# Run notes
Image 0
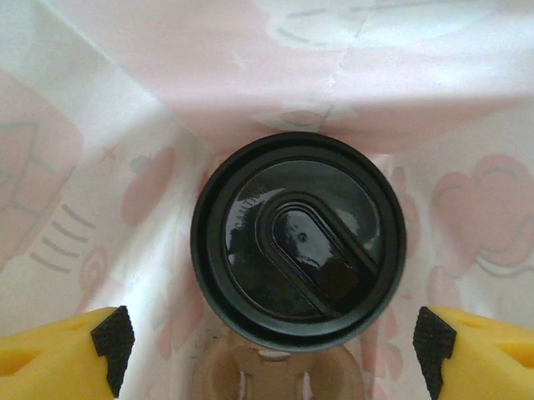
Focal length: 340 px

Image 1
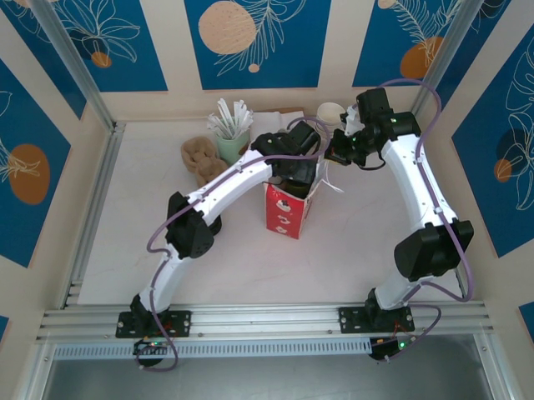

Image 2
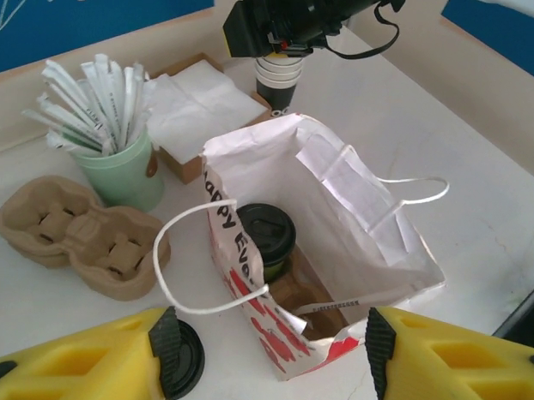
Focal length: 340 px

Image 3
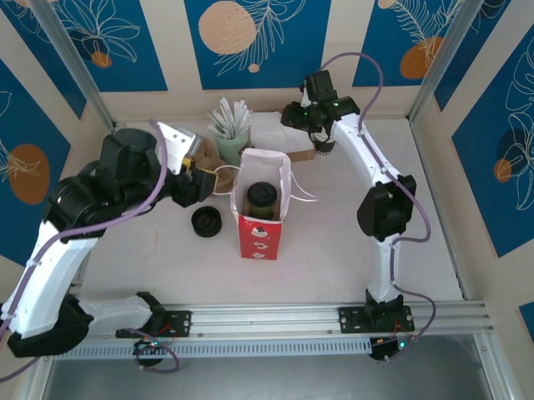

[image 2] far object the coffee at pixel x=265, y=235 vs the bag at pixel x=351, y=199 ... the coffee
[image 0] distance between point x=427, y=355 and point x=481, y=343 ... 0.022 m
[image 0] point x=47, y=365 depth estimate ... 0.063 m
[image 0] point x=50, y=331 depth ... 0.076 m
